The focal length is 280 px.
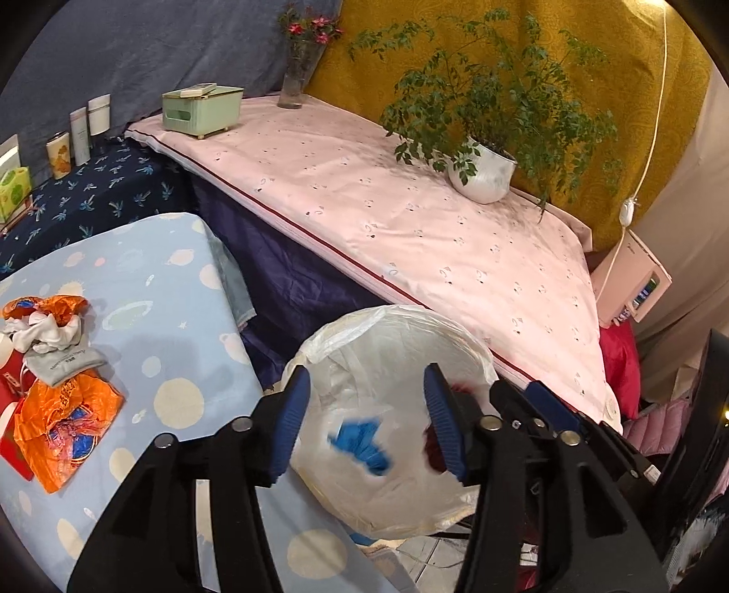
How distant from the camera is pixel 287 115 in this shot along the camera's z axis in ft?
2.459

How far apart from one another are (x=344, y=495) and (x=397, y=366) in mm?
224

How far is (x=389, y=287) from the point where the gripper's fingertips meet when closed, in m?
0.226

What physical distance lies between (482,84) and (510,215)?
0.342m

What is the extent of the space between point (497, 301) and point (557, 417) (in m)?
0.257

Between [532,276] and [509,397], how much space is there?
1.381 feet

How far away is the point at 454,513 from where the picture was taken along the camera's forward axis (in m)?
0.185

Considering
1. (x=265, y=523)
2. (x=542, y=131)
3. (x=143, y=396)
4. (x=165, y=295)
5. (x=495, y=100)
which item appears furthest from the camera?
(x=542, y=131)

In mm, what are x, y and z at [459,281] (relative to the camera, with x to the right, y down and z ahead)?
(132, -21, 377)

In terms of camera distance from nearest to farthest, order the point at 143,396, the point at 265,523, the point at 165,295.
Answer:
the point at 265,523 < the point at 143,396 < the point at 165,295

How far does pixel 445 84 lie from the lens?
0.426m

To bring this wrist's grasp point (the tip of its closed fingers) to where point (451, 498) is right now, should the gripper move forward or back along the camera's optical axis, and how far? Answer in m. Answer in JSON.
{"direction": "forward", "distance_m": 0.075}

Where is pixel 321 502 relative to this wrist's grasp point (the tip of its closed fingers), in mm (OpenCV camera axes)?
(-35, 129, 47)

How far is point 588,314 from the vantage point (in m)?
0.445

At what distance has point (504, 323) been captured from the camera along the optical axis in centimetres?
34.4

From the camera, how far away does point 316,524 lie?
172 mm

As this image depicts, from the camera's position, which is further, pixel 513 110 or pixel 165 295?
pixel 513 110

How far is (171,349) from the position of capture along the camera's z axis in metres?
0.235

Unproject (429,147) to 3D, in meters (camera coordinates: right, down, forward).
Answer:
(0.142, -0.330, 0.551)

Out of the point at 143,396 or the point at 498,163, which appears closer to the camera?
the point at 143,396

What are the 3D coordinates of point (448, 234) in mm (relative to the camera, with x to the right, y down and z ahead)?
(143, -107, 462)

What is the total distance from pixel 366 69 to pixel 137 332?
3.405ft

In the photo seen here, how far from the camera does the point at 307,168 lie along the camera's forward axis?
1.613 feet

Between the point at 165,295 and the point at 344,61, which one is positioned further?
the point at 344,61

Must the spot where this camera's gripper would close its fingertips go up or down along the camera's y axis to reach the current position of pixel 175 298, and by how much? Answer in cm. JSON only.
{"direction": "up", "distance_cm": 3.2}

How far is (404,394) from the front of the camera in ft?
1.381

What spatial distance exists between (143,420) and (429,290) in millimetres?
349
